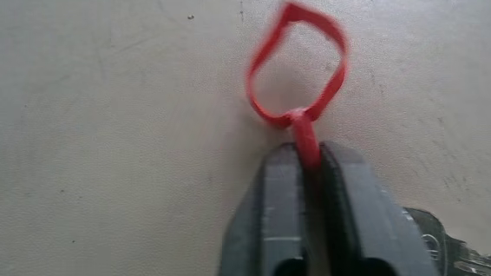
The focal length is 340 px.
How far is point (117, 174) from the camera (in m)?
0.10
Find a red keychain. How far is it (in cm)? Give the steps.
Pixel: (299, 118)
Edges: (248, 70), (334, 95)
Size in the image = √((334 − 248)² + (95 − 70)²) = 90 px
True size ≈ 2.8 cm
Distance = focal length × true size ÷ size in the image = 340 × 2.8 ÷ 90 = 10.6 cm
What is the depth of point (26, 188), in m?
0.09
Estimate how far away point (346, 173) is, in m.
0.08
